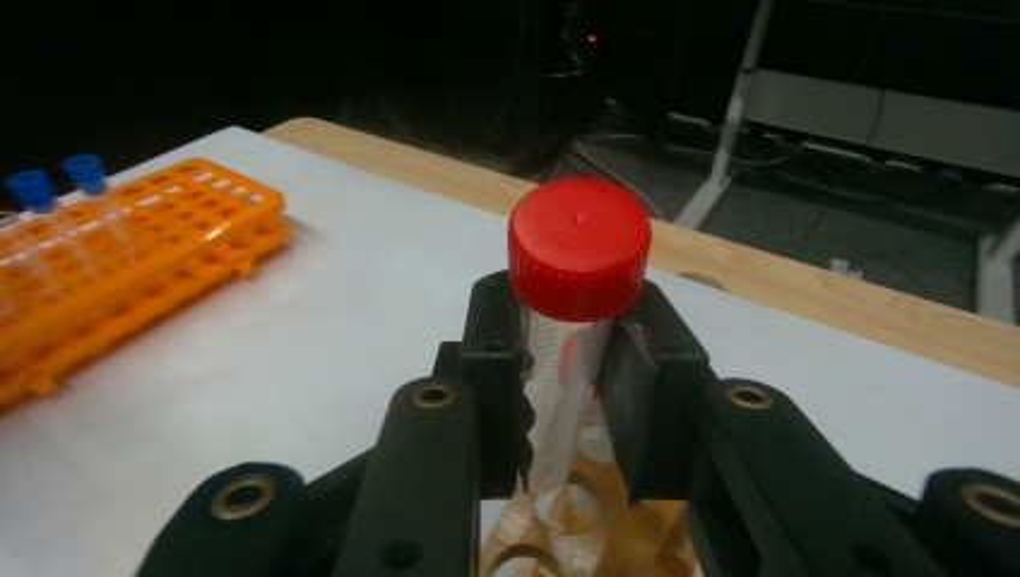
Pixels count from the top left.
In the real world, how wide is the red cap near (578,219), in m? 0.020 m
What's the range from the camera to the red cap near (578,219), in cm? 7.8 cm
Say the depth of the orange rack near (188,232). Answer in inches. 14.4 in
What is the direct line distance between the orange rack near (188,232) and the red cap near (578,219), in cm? 37.3 cm
